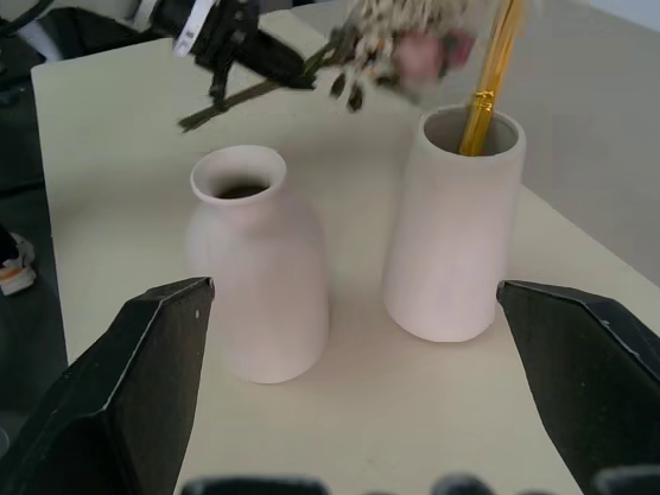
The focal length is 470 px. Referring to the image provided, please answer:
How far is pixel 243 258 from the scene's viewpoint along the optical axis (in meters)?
0.228

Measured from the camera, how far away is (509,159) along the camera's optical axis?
229mm

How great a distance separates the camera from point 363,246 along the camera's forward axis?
1.223ft

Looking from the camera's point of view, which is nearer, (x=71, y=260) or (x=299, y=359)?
(x=299, y=359)

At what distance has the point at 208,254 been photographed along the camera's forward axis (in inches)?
9.03

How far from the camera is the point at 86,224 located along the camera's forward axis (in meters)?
0.403

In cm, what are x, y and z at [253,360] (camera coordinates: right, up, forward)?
(-4.6, -6.7, 27.8)

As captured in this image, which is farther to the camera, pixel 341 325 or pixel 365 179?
pixel 365 179

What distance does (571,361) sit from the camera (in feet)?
0.257

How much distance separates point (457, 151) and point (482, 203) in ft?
0.145

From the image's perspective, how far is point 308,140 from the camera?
0.475m

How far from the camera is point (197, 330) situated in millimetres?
94

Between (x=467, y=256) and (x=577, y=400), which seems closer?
(x=577, y=400)

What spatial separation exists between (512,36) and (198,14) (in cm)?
21.8

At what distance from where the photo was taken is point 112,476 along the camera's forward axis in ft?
0.195

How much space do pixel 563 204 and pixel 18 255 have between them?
1411 millimetres

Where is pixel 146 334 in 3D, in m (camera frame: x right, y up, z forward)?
(-0.027, -0.013, 0.068)

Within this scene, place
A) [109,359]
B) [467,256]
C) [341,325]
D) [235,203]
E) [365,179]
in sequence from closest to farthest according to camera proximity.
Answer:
[109,359]
[235,203]
[467,256]
[341,325]
[365,179]

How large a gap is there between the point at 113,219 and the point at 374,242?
23.0 centimetres

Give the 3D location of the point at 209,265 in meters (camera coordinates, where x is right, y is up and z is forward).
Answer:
(-0.060, -0.009, 0.232)

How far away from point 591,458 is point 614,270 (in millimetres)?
337

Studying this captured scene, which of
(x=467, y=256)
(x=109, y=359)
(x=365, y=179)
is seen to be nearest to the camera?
(x=109, y=359)

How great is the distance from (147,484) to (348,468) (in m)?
0.216
